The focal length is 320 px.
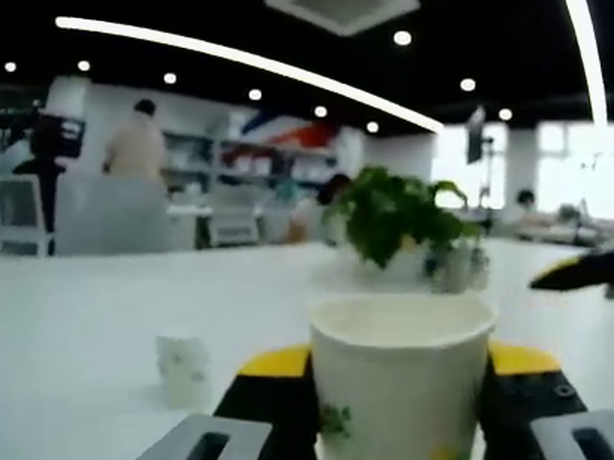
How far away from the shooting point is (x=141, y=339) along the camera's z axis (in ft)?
1.381

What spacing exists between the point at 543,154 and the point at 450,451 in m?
5.740

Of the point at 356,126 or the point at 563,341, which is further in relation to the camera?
the point at 356,126

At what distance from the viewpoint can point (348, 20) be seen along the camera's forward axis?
2.277 metres

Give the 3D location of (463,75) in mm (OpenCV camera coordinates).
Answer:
(2111, -2205, 3698)

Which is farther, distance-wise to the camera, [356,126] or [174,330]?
[356,126]

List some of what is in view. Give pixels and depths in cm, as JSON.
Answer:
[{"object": "plant", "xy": [395, 218], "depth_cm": 70.3}, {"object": "cup", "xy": [402, 421], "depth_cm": 7.9}]

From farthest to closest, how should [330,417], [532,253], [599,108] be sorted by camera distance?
1. [599,108]
2. [532,253]
3. [330,417]

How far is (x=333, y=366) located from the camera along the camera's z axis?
8.8 cm

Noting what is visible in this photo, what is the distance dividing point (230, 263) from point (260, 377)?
89.4cm

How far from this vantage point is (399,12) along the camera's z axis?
2.039 metres

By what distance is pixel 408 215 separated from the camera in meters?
0.698

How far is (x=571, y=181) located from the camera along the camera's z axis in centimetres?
374.5

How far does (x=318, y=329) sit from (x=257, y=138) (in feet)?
19.402

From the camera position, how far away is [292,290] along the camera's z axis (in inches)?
28.73

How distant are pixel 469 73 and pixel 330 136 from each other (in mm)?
3444

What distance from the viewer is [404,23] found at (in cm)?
277.7

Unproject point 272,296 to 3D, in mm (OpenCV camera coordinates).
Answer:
(-78, 143, 681)
